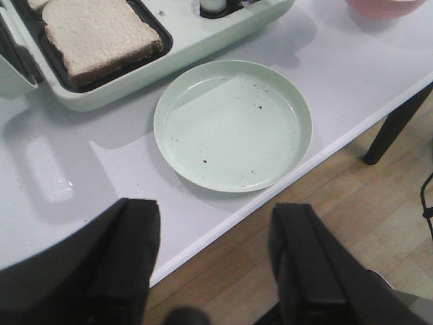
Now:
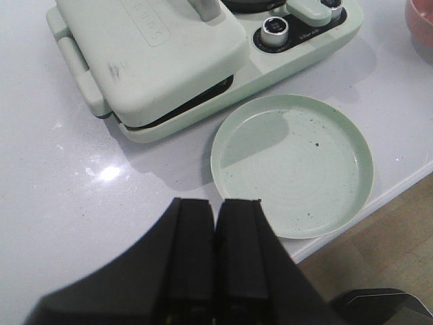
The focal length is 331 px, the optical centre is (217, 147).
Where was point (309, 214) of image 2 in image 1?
[253, 171]
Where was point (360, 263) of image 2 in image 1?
hidden
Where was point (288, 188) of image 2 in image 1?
[233, 149]
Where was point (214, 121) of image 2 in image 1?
[159, 90]
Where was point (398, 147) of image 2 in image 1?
[337, 106]
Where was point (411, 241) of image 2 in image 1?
[370, 221]
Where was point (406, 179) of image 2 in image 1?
[344, 135]
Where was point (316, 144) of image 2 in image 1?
[260, 107]
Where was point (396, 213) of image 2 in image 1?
[355, 195]
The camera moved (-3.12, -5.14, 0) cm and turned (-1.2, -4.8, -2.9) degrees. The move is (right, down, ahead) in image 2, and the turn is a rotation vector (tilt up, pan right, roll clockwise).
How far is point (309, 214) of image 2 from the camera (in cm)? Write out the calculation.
In image 1: (253, 171)
Lens distortion: small
Without the rotation = (253, 171) rotated by (1.2, 4.8, 2.9) degrees = (280, 167)
Shift in y = 167 − 214 = -47 px
Pixels from centre = 167 − 147 = 20 px
Depth = (focal length × move down − pixels from centre × move ahead) ÷ shift = (331 × (-5.14) − 20 × 0) ÷ (-47) = (-1701.34 − 0) ÷ (-47) = -1701.34 ÷ (-47) = 36.2 cm
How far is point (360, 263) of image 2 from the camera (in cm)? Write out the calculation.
In image 1: hidden, so can't triangulate
Estimated depth ≈ 108.3 cm
